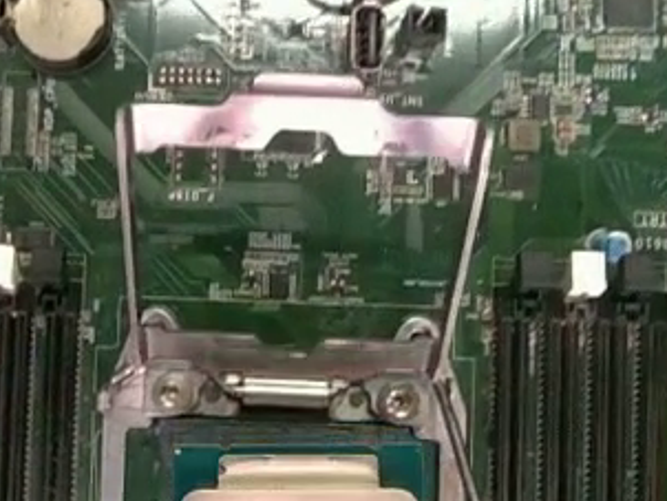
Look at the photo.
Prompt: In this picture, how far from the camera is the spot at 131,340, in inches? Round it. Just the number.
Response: 7

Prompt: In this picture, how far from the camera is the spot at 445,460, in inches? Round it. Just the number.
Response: 7

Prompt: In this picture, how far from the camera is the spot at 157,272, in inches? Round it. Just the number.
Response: 7

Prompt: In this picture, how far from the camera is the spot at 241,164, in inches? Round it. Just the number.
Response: 7

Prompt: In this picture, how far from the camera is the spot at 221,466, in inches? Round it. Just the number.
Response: 6

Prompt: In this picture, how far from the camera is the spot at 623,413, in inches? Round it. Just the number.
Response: 7

